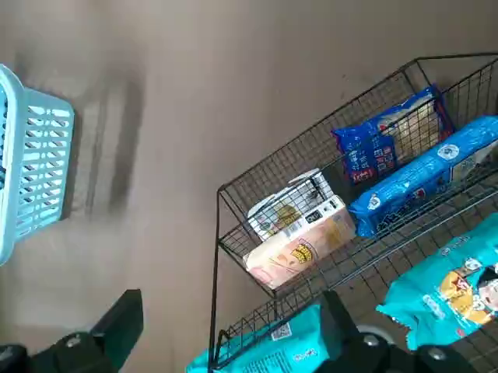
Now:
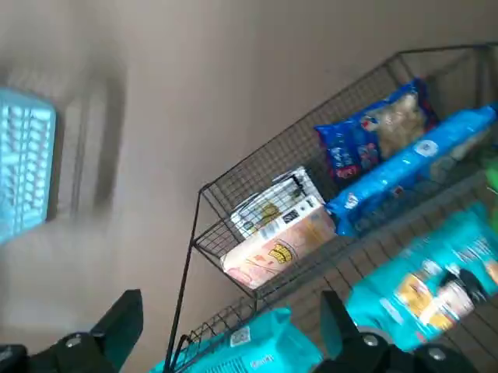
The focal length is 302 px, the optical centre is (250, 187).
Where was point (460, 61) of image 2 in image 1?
[474, 68]
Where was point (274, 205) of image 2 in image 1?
[290, 206]
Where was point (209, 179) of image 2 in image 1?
[227, 180]
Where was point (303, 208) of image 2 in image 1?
[325, 209]
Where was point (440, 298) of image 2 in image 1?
[480, 294]
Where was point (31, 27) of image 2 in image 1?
[52, 28]
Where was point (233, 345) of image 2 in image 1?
[275, 339]
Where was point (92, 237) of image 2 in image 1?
[106, 236]
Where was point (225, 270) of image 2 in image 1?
[247, 269]
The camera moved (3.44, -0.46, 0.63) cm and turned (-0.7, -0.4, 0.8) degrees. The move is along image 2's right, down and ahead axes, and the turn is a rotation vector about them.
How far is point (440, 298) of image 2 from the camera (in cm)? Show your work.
Same point in image 1: (480, 294)
Lens distortion: small
Without the rotation = (480, 294) rotated by (0.7, 0.4, -0.8) degrees = (484, 287)
Shift in x = 484 - 440 = 44 px
Pixels from centre = 484 - 250 = 234 px
Depth = (focal length * move right - pixels from centre * move ahead) / shift = (302 * 3.44 - 234 * 0.63) / 44 = (1038.88 - 147.42) / 44 = 891.46 / 44 = 20.3 cm
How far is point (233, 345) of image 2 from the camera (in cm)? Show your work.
Same point in image 1: (275, 339)
Lens distortion: small
Without the rotation = (275, 339) rotated by (0.7, 0.4, -0.8) degrees = (279, 334)
Shift in x = 279 - 233 = 46 px
Pixels from centre = 279 - 250 = 29 px
Depth = (focal length * move right - pixels from centre * move ahead) / shift = (302 * 3.44 - 29 * 0.63) / 46 = (1038.88 - 18.27) / 46 = 1020.61 / 46 = 22.2 cm
